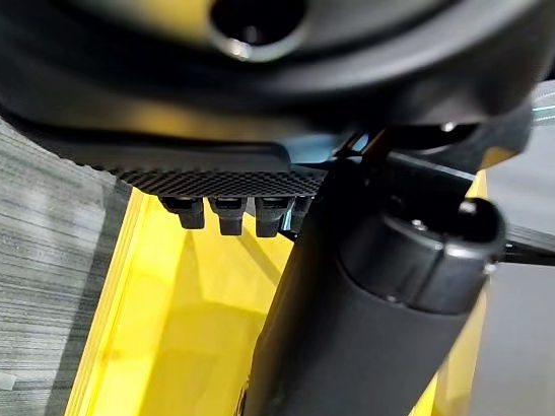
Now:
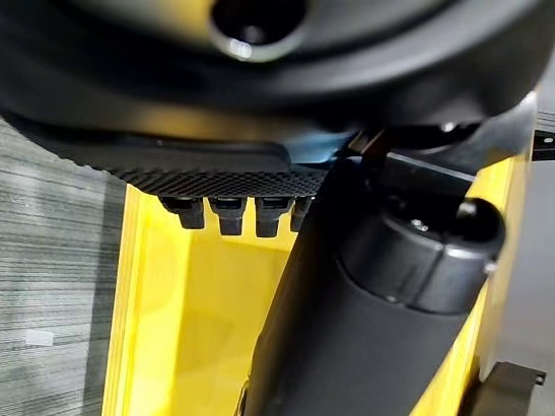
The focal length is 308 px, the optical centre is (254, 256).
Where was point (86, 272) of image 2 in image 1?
[63, 317]
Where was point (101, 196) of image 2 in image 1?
[93, 245]
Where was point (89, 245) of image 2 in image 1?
[72, 290]
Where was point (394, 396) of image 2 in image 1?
on the gripper
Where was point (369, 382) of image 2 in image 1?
on the gripper
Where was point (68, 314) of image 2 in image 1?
[36, 358]
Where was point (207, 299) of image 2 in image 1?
[178, 359]
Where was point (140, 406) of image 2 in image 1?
out of view
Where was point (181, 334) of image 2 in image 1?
[145, 393]
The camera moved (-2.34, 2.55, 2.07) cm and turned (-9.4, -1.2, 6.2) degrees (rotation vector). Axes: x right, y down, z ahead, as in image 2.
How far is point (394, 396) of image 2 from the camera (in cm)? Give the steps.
In image 1: it moves with the camera, so can't triangulate
Estimated depth ≈ 7.4 cm
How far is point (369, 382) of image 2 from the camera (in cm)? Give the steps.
In image 1: it moves with the camera, so can't triangulate
Estimated depth ≈ 7.2 cm
